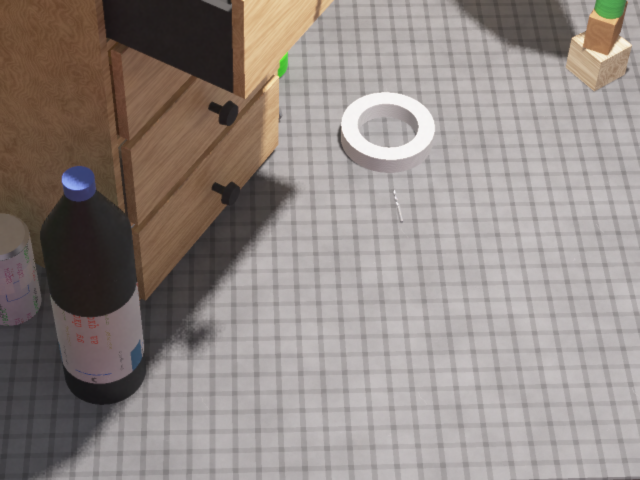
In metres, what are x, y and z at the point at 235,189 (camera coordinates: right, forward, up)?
(-0.096, 1.693, 0.057)

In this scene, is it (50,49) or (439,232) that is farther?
(439,232)

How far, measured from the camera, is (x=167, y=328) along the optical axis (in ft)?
5.45

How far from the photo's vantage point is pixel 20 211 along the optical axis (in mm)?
1653

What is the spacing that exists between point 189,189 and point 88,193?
0.904ft

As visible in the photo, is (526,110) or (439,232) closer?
(439,232)

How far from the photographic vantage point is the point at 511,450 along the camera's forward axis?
157.3 centimetres

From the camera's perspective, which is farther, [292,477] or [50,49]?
[292,477]

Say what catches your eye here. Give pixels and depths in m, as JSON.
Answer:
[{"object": "cube", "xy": [597, 63], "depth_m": 1.890}]

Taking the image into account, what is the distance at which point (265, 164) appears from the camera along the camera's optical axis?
1.83 metres

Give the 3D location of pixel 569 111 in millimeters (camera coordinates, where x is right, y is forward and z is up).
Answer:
(317, 1899, 163)

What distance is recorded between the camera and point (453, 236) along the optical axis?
1760 mm

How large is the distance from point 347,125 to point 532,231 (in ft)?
0.86

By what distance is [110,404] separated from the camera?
159.6 centimetres

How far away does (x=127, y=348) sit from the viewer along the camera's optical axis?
1540 mm

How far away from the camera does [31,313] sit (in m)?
1.66

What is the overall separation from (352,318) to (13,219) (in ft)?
1.27

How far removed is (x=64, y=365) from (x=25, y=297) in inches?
4.01
